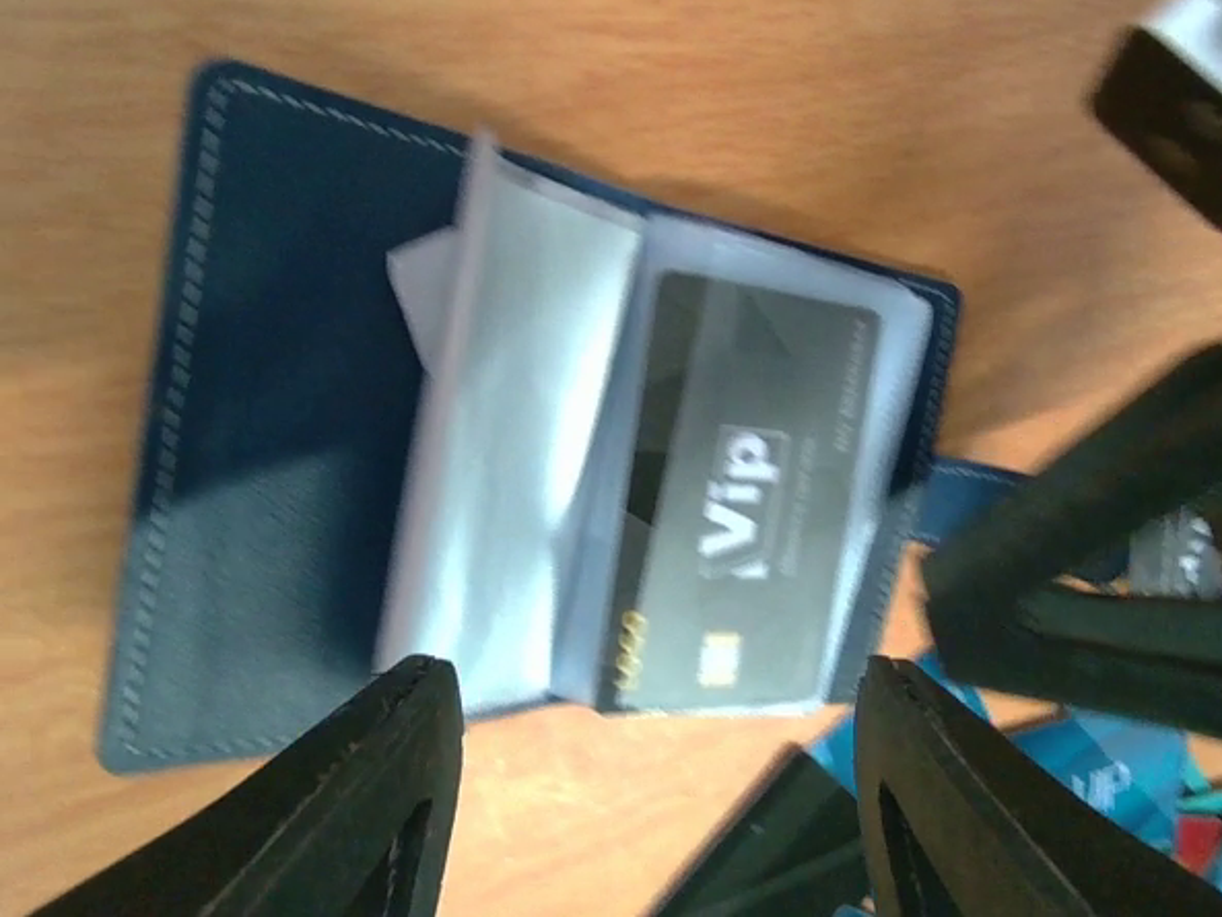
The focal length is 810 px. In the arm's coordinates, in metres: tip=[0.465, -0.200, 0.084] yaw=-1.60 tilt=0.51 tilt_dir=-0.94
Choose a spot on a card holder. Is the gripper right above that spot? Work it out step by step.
Card holder: at (285, 371)
Spot straight below the gripper: (530, 556)
Offset right in the picture ≈ -0.040 m
Offset up in the picture ≈ 0.034 m
Picture right, in the arm's axes = (cos(yaw), sin(yaw)) = (cos(-1.60), sin(-1.60)) = (-0.029, -1.000)
Picture up, in the arm's axes = (-sin(yaw), cos(yaw)) = (1.000, -0.029)
Move = offset right * picture right + offset up * picture up = -0.040 * (-0.029, -1.000) + 0.034 * (1.000, -0.029) = (0.035, 0.039) m
New position = tip + move = (0.465, -0.200) + (0.035, 0.039) = (0.500, -0.161) m
Length of the move = sqrt(0.035^2 + 0.039^2) = 0.052 m
Lined up (within 0.02 m)? 0.052 >= 0.02, so no
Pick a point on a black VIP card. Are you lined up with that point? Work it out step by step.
Black VIP card: at (757, 371)
Spot straight below the gripper: (530, 556)
Offset right in the picture ≈ 0.045 m
Offset up in the picture ≈ 0.033 m
Picture right, in the arm's axes = (cos(yaw), sin(yaw)) = (cos(-1.60), sin(-1.60)) = (-0.029, -1.000)
Picture up, in the arm's axes = (-sin(yaw), cos(yaw)) = (1.000, -0.029)
Move = offset right * picture right + offset up * picture up = 0.045 * (-0.029, -1.000) + 0.033 * (1.000, -0.029) = (0.032, -0.046) m
New position = tip + move = (0.465, -0.200) + (0.032, -0.046) = (0.497, -0.246) m
Length of the move = sqrt(0.032^2 + (-0.046)^2) = 0.056 m
Lined up (within 0.02 m)? 0.056 >= 0.02, so no
